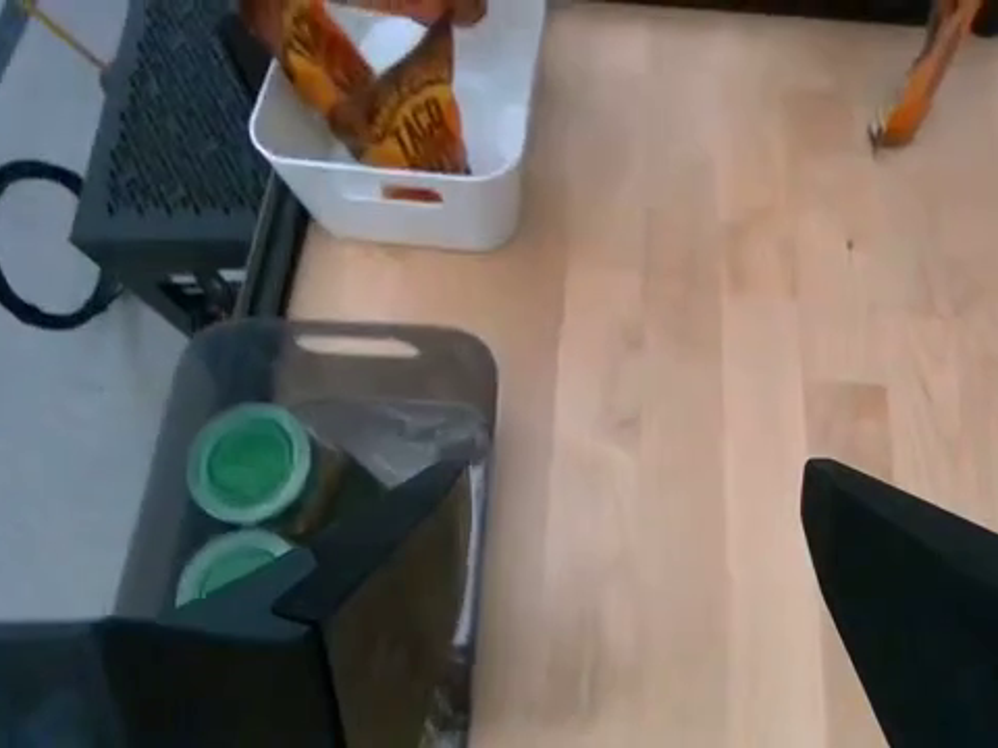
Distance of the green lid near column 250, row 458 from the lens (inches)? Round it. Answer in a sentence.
I'd say 10 inches.
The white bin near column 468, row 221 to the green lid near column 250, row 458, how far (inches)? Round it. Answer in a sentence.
I get 7 inches.
